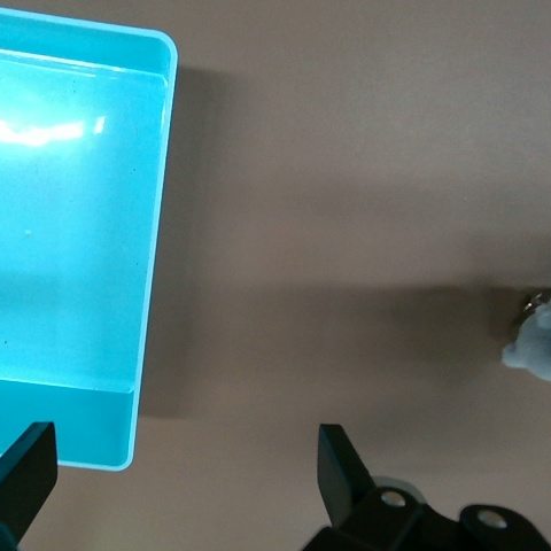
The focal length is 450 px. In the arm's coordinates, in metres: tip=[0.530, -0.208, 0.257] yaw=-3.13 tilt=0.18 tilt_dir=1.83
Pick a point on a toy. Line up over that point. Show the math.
Toy: at (541, 344)
Where the gripper would land: (191, 275)
Offset right in the image ≈ 0.314 m
Offset up in the image ≈ -0.063 m
Image right, in the arm's axes = (cos(yaw), sin(yaw)) = (cos(-3.13), sin(-3.13)) = (-1.000, -0.012)
Image up, in the arm's axes = (-sin(yaw), cos(yaw)) = (0.012, -1.000)
Move = offset right × image right + offset up × image up = 0.314 × (-1.000, -0.012) + (-0.063) × (0.012, -1.000) = (-0.315, 0.059) m
Goal = tip + move = (0.530, -0.208) + (-0.315, 0.059) = (0.215, -0.149) m
Length of the move = √((-0.315)² + 0.059²) = 0.320 m
Lined up before the move (within 0.02 m)? 0.320 ≥ 0.02, so no
